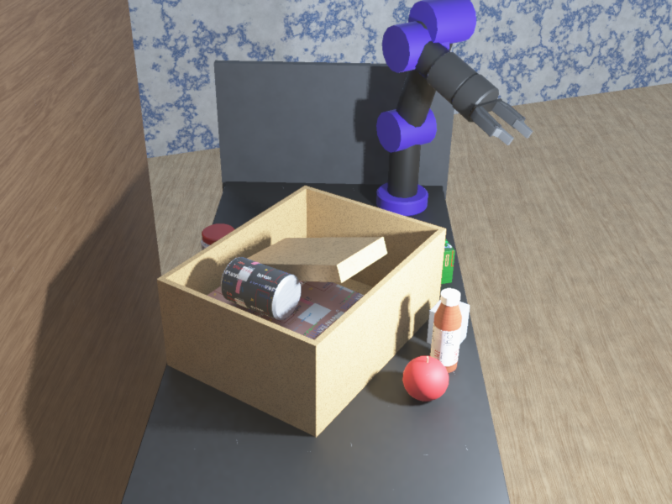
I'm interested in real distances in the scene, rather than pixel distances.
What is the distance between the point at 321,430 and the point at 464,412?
8.85 inches

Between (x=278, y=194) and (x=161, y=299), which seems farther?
(x=278, y=194)

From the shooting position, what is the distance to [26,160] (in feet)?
3.881

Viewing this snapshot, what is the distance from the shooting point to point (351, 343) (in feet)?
3.847

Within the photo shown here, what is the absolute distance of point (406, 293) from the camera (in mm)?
1300

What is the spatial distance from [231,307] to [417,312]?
364mm

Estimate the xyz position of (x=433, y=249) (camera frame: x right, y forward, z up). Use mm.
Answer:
(166, 1342, 4)

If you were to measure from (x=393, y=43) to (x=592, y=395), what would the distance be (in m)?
1.442

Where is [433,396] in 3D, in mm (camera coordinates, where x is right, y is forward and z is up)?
(149, 1205, -222)

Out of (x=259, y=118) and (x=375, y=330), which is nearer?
(x=375, y=330)

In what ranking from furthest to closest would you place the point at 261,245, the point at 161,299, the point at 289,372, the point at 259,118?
the point at 259,118
the point at 261,245
the point at 161,299
the point at 289,372

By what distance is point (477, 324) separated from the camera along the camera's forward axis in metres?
2.753

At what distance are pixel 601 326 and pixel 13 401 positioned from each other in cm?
213.1

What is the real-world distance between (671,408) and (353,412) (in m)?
1.566

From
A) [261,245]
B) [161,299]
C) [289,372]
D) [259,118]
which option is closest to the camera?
[289,372]

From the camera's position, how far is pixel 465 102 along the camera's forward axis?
143.6cm

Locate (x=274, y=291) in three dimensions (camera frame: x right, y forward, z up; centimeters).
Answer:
(-9.4, 119.4, -6.0)

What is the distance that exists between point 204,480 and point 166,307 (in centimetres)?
28.4

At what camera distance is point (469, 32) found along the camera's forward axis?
151.5 centimetres

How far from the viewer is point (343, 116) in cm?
181.2

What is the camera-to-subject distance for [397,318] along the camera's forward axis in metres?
1.299

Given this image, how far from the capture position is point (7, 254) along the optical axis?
112.6 cm

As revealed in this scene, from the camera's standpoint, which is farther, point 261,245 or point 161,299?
point 261,245
